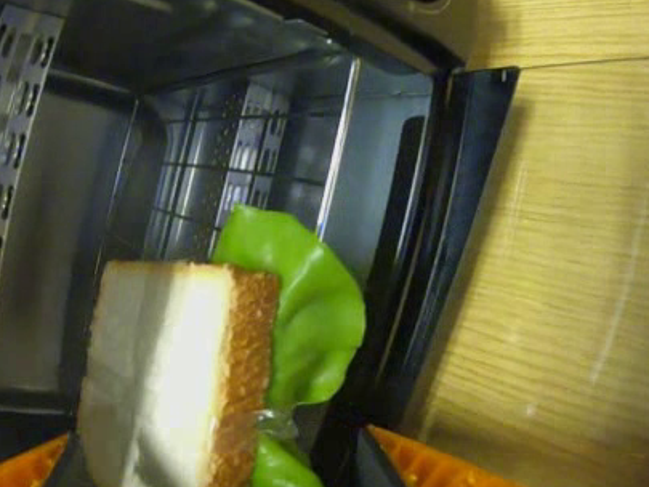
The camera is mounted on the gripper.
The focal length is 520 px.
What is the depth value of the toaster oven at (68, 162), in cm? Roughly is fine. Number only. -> 29
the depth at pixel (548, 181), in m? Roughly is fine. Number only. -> 0.18
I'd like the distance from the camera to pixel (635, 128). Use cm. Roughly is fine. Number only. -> 16
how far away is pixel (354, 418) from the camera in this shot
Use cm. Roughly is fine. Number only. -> 18
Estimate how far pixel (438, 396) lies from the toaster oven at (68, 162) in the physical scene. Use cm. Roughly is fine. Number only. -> 26
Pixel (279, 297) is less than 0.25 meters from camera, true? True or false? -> True
